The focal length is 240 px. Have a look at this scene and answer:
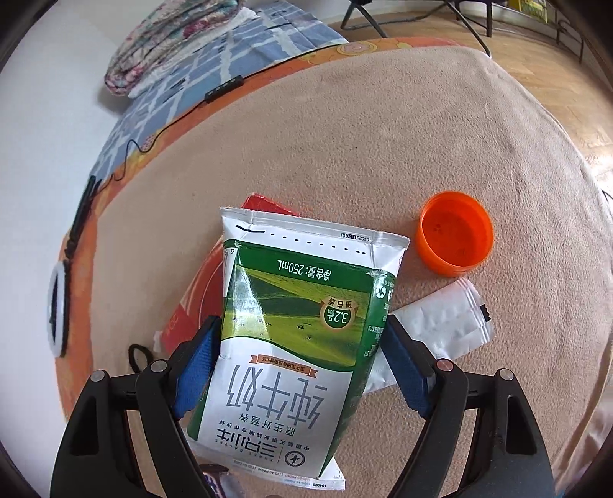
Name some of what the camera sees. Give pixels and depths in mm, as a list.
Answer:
- white sachet (440,330): 102 mm
- orange plastic cap (456,234): 123 mm

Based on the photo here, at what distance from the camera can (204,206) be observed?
19.9 centimetres

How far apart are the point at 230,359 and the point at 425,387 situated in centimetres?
7.9

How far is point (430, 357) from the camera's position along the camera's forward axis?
74 millimetres

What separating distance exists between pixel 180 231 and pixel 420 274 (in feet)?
0.661

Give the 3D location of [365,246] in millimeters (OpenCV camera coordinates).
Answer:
(28, -4, 100)

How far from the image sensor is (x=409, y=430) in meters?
0.098

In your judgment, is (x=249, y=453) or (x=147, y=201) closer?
(x=249, y=453)

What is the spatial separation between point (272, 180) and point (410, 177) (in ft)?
0.346

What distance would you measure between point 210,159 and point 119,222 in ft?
0.582

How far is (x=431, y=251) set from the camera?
0.106 m

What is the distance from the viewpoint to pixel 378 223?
5.63 inches

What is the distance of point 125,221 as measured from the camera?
0.827 ft

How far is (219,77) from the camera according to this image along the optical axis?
38.0 cm

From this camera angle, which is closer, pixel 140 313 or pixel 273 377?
pixel 273 377

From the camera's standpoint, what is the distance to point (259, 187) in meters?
0.183

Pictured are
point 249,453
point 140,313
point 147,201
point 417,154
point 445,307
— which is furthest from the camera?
point 147,201

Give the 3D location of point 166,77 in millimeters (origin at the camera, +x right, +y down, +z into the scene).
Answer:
(-538, -710, 623)
